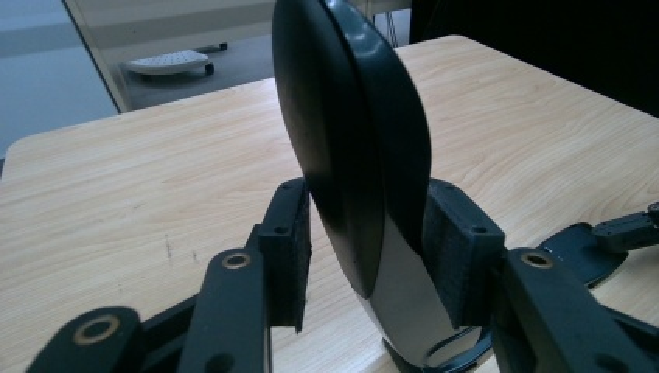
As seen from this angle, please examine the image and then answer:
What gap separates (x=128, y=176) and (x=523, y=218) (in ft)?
1.424

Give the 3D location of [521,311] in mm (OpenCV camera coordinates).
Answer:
(34, 23, 60)

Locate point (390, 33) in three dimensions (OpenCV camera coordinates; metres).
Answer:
(0.321, -0.809, 1.778)

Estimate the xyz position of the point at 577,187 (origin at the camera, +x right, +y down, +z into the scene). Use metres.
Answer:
(0.279, 0.001, 0.377)

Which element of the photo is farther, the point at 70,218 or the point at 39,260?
the point at 70,218

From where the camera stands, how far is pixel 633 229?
270 millimetres

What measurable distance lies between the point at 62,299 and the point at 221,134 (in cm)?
24.7

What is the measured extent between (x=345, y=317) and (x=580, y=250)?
0.216 metres

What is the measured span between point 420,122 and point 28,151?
1.723ft

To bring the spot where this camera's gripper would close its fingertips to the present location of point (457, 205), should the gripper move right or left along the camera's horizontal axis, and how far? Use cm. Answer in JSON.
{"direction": "right", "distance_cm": 2.3}

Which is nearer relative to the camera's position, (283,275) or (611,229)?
(283,275)

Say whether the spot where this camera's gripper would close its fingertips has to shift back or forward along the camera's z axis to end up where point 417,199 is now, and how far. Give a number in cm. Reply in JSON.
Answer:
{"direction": "back", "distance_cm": 3.2}

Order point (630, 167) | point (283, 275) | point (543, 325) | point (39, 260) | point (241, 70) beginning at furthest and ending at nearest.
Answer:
point (241, 70) > point (630, 167) > point (39, 260) > point (283, 275) > point (543, 325)

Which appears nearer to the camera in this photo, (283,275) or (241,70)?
(283,275)

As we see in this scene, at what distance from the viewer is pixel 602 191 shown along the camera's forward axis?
37.2cm

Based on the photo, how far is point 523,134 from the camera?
45.2 centimetres

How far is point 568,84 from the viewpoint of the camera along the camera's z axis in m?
0.553

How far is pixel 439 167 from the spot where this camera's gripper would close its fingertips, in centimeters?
31.4

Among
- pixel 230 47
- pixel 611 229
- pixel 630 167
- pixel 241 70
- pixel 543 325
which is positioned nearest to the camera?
pixel 543 325

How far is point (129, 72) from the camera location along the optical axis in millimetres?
1838

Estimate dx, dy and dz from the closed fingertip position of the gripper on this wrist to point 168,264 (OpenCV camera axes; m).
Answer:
(-0.154, 0.063, 0.188)

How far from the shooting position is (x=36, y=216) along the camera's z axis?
340 mm

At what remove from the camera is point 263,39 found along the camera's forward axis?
2.204 meters

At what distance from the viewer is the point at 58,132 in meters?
0.448

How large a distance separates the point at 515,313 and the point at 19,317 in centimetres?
35.4

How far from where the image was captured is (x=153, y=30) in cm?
128.7

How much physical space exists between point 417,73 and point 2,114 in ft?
4.389
